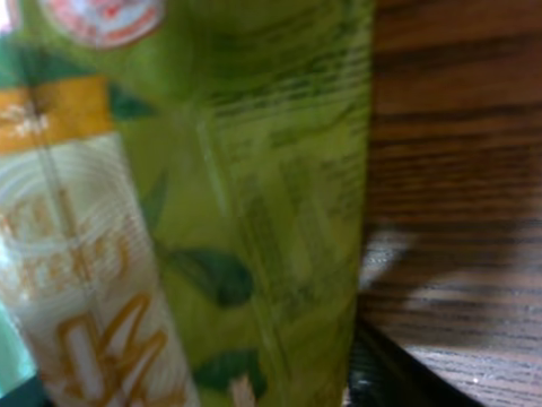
[INFO] 3D distance between point x=486, y=389 and point x=504, y=323 (millimetres): 21
[INFO] camera range to point x=268, y=268 (millimetres): 66
[INFO] depth to point x=504, y=323 (millimetres): 86
[INFO] point x=360, y=328 depth value (millimetres): 87
[INFO] distance from camera to point x=300, y=119 (millimetres): 65
[INFO] point x=168, y=325 depth from viewpoint (millimetres): 55
